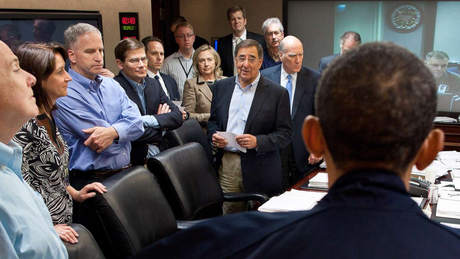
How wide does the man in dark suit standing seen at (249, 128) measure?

47 centimetres

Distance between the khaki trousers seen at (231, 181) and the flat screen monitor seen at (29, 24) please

211 centimetres

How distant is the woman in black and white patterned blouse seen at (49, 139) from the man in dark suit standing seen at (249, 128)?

137 centimetres

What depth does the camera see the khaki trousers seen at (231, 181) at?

396 centimetres

